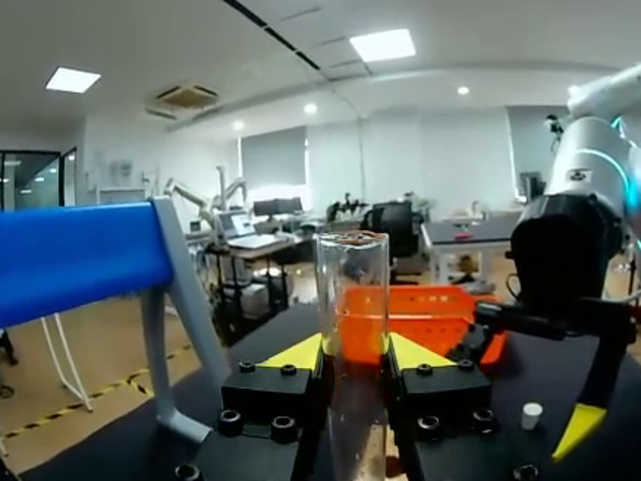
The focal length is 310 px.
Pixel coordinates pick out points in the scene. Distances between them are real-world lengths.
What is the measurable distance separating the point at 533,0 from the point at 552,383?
284.1cm

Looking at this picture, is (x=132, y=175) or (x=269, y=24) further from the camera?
(x=132, y=175)

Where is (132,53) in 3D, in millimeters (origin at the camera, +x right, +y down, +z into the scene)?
(-1913, -1762, 2237)

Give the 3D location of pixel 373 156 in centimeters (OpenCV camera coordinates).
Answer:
(89.4, -144.4, 515.5)

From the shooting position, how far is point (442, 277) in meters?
1.741

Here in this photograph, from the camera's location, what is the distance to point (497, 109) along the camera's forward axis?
4.279m

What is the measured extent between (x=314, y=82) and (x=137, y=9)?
8.500 ft

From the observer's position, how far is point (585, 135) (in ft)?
0.786

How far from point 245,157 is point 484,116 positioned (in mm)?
4644

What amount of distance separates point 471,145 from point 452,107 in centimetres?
73.2

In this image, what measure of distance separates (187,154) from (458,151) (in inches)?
188.13

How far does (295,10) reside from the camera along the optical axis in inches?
80.91

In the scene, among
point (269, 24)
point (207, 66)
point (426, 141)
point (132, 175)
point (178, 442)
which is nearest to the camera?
point (178, 442)

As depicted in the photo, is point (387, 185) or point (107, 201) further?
point (387, 185)

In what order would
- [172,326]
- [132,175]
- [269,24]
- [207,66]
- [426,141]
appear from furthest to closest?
[426,141], [132,175], [207,66], [172,326], [269,24]

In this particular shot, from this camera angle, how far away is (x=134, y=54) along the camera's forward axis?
227.5 cm

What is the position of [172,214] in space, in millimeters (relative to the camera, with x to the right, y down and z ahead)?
(-130, -20, 251)

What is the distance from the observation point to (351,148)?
5.307 meters

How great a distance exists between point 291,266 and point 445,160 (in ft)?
10.021

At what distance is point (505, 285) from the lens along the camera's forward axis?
2815 mm

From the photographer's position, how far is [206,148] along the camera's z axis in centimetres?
563.9

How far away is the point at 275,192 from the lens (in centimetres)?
595.7
